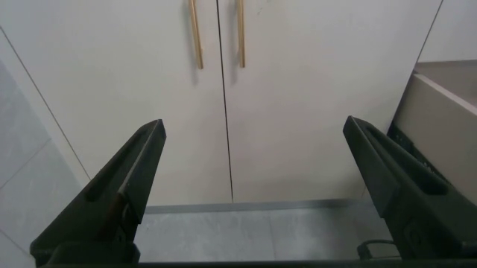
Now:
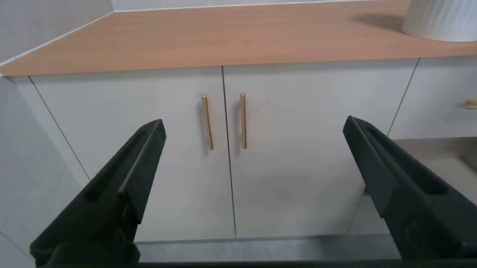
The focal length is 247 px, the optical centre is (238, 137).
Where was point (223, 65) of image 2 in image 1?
out of view
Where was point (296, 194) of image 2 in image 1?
[303, 142]
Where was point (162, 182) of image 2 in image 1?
[143, 121]
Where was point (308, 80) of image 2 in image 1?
out of view
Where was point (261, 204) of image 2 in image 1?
[263, 156]
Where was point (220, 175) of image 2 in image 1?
[214, 112]
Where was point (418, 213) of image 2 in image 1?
on the gripper
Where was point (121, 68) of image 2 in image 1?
out of view
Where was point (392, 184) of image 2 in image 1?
on the gripper
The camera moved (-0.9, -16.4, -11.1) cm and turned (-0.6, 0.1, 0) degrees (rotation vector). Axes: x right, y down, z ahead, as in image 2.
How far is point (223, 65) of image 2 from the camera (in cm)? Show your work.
Same point in image 1: out of view, so can't triangulate
Depth by eye ≈ 47.0 cm
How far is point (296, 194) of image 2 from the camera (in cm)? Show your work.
Same point in image 1: (303, 142)
Lens distortion: small
With the camera's turn undone = (303, 142) rotated by (0.6, -0.1, 0) degrees = (303, 139)
Shift in y = 139 − 194 = -55 px
Pixels from centre = 139 − 137 = 2 px
Depth = (focal length × move down − pixels from centre × move ahead) / shift = (247 × (-16.4) − 2 × (-11.1)) / (-55) = (-4050.8 − (-22.2)) / (-55) = -4028.6 / (-55) = 73.2 cm
